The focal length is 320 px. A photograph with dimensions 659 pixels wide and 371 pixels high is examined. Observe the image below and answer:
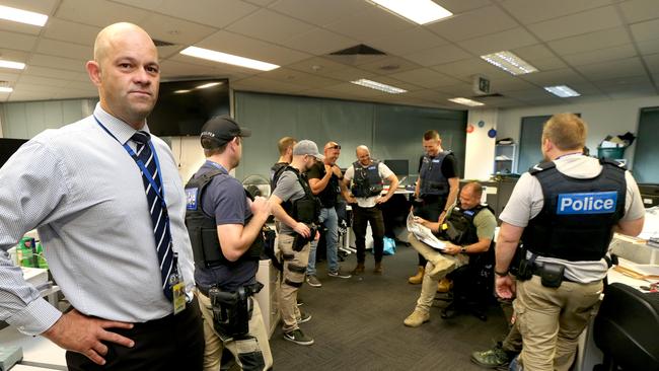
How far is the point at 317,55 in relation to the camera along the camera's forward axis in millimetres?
3578

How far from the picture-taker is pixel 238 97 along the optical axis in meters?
5.42

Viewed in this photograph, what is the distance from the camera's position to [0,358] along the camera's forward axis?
1063 millimetres

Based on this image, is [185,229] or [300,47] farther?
[300,47]

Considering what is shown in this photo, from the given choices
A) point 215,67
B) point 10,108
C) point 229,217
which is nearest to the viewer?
point 229,217

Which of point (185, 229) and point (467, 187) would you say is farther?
point (467, 187)

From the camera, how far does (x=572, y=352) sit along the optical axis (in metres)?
1.72

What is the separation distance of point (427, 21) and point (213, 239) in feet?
8.19

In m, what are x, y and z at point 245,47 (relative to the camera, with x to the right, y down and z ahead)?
(-0.87, -1.43, 3.30)

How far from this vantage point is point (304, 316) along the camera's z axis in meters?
2.78

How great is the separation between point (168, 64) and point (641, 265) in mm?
4824

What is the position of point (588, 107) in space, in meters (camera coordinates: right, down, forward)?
(5.45, -1.63, 6.70)

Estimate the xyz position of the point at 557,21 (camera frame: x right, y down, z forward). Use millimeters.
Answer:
(1915, -1377, 2680)

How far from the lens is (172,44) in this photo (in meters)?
3.17

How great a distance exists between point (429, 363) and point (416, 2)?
8.62 ft

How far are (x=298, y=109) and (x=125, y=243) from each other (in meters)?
5.43

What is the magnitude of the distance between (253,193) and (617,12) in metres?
3.76

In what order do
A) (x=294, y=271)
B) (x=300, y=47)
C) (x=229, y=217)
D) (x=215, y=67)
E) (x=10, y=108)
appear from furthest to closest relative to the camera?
(x=10, y=108)
(x=215, y=67)
(x=300, y=47)
(x=294, y=271)
(x=229, y=217)

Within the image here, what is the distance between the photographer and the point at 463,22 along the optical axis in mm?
2723

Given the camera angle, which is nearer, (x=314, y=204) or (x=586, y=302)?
(x=586, y=302)

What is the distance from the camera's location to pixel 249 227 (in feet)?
4.44

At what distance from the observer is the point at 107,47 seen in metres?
0.83

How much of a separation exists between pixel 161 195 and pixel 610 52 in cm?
460
